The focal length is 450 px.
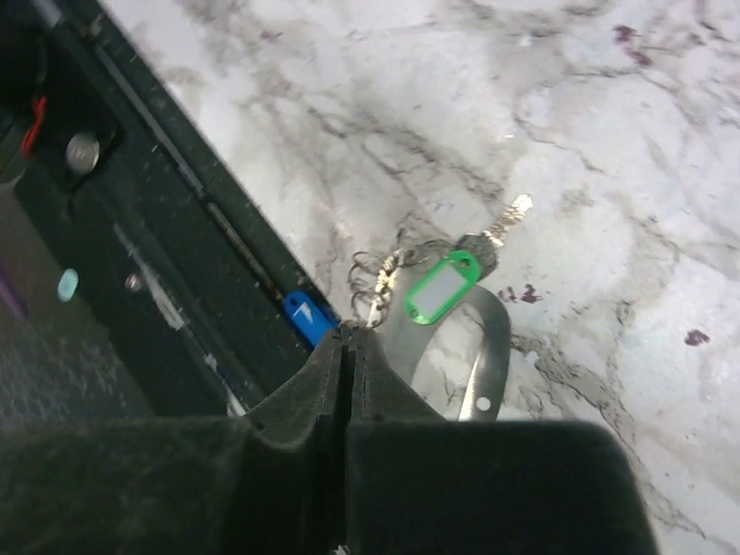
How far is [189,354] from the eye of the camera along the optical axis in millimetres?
308

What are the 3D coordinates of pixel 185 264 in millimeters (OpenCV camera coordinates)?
(-128, -11, 308)

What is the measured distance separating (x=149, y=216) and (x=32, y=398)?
0.611ft

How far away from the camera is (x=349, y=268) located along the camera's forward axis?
27.0 centimetres

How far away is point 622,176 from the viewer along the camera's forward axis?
0.22 m

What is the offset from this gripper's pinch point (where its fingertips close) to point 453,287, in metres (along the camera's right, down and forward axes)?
(0.050, -0.016, 0.100)

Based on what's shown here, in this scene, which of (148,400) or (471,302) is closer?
(471,302)

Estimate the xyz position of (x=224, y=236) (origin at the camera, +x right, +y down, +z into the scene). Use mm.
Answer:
(-99, -29, 301)

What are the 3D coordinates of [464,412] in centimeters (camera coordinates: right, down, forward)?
(5.0, 7.2, 24.9)

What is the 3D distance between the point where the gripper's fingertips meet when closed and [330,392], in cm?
5.9

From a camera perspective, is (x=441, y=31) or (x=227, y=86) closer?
(x=441, y=31)

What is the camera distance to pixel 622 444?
228 millimetres

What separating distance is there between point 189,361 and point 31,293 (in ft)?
0.52

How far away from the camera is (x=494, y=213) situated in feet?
0.80

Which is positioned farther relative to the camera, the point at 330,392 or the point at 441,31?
the point at 441,31

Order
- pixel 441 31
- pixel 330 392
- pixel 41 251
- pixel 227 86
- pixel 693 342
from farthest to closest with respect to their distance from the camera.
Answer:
pixel 41 251 → pixel 227 86 → pixel 441 31 → pixel 693 342 → pixel 330 392

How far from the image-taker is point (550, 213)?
23.4 cm

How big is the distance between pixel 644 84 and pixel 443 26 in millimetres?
107

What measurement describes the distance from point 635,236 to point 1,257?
45.1 centimetres

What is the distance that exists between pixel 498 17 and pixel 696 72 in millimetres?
99

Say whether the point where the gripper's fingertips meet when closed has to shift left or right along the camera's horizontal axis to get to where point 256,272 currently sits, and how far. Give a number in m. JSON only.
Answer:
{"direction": "left", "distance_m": 0.071}

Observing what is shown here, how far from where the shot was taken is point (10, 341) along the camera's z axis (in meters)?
0.36

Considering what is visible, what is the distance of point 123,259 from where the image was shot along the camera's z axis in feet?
1.06

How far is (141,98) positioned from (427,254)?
23.5cm

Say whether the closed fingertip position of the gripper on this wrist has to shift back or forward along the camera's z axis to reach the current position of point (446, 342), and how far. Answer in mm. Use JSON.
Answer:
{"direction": "forward", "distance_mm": 106}

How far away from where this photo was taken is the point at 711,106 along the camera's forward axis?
0.21 m

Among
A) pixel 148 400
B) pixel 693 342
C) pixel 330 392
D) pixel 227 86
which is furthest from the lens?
pixel 148 400
